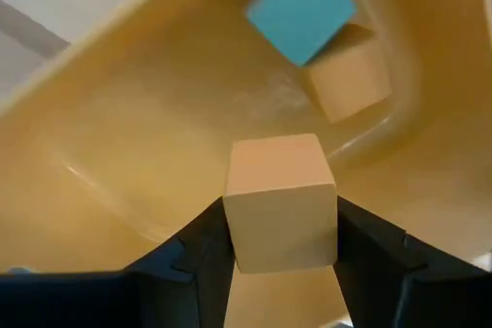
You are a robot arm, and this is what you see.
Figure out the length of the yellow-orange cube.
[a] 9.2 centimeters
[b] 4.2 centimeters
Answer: b
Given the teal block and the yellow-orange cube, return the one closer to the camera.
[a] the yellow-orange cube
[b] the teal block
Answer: a
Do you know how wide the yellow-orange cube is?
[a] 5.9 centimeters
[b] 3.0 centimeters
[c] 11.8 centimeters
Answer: b
